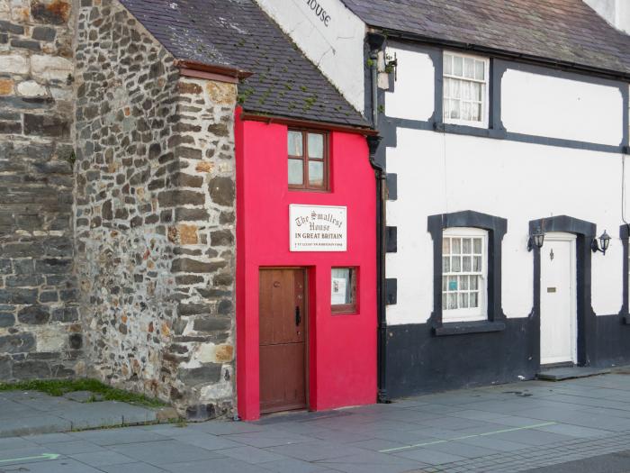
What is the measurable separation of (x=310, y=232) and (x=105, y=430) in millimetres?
3807

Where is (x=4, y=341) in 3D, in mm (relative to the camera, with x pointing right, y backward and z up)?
(-4497, -12750, -1514)

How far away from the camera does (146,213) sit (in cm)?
1182

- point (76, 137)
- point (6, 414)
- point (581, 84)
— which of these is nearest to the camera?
point (6, 414)

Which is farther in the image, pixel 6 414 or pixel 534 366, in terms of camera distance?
pixel 534 366

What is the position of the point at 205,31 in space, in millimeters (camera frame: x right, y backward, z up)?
(-1581, -12711, 2954)

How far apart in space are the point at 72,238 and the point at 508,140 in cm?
734

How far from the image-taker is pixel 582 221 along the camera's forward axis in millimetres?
16031

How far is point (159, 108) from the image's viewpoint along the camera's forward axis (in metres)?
11.5

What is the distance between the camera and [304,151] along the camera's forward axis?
1246 cm

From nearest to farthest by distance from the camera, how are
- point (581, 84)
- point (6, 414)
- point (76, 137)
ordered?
point (6, 414) < point (76, 137) < point (581, 84)

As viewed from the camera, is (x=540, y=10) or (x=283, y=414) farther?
(x=540, y=10)

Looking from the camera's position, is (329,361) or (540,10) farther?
(540,10)

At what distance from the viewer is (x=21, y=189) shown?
13.1 m

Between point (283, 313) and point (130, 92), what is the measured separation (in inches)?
146

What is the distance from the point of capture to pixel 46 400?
1177 centimetres

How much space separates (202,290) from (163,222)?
1.03m

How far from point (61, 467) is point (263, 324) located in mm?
3874

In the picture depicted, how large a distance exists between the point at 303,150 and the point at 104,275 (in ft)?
11.2

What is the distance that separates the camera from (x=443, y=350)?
14.0 meters

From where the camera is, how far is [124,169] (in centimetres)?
1236

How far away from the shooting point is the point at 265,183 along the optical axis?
11.8 m

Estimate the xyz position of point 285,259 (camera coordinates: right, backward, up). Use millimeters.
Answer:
(-399, -11984, -319)
